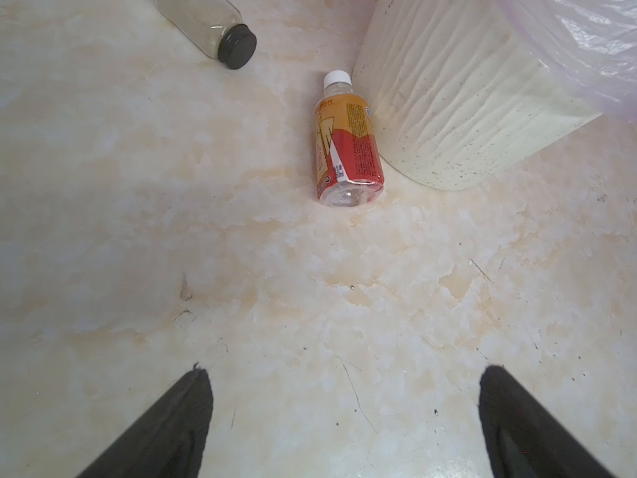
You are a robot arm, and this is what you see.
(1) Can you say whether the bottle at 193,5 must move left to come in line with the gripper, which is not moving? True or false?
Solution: false
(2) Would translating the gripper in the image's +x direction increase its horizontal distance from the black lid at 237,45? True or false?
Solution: true
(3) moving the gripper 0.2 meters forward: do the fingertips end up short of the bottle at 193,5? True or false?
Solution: true
